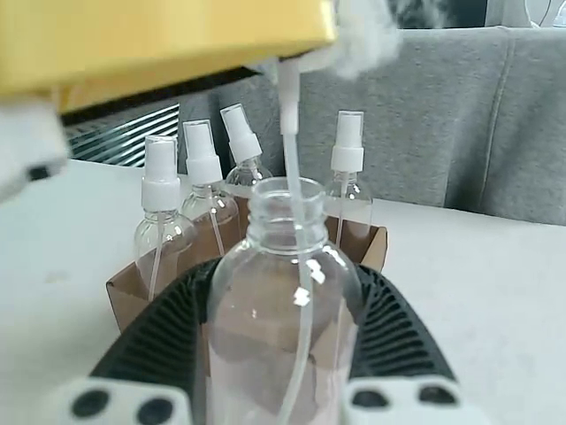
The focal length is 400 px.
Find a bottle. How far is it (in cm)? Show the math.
Location: (258, 300)
Edge pixels: (209, 301), (362, 301)
Apparent size = 362 - 209 = 153 px
Actual size ~ 4.3 cm
Depth = focal length * actual size / apparent size = 400 * 4.3 / 153 = 11.2 cm
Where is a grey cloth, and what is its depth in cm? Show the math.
Location: (464, 130)
Edge pixels: (431, 204), (437, 30)
Apparent size = sqrt((437 - 431)**2 + (204 - 30)**2) = 174 px
Actual size ~ 18.4 cm
Depth = focal length * actual size / apparent size = 400 * 18.4 / 174 = 42.3 cm
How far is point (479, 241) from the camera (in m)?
0.416
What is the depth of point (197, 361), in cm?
8.8
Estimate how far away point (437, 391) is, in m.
0.076
